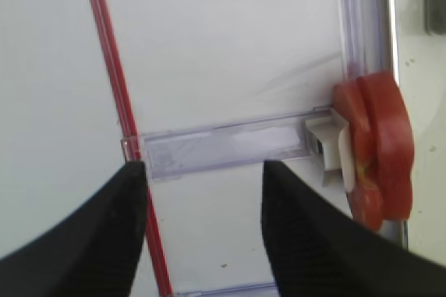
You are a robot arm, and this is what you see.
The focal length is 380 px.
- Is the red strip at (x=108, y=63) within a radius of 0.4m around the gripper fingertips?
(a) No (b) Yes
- b
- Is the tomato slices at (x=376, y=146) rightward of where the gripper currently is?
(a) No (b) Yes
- b
